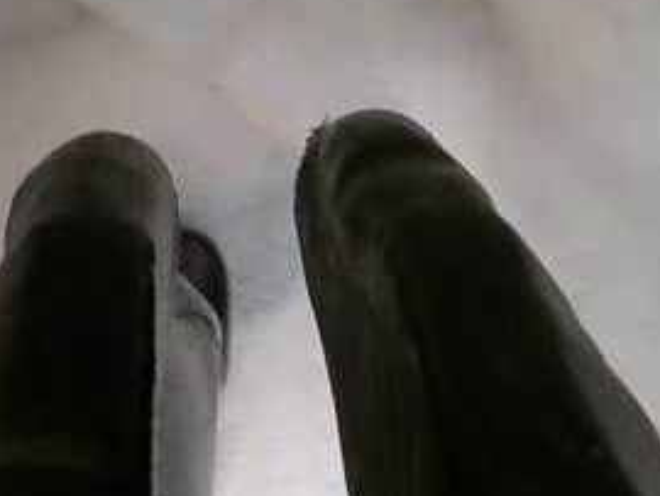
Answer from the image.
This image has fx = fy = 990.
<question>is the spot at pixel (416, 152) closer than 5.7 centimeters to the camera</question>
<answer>Nope</answer>
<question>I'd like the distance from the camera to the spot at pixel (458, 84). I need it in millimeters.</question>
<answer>Depth: 634 millimeters.</answer>
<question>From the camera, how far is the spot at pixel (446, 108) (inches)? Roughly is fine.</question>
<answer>About 25 inches from the camera.</answer>
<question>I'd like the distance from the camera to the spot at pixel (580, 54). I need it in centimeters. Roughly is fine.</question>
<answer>Approximately 64 centimeters.</answer>
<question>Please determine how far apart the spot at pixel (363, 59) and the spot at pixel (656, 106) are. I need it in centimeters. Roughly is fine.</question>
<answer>Around 19 centimeters.</answer>
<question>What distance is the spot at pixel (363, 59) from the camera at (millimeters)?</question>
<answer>621 millimeters or so.</answer>
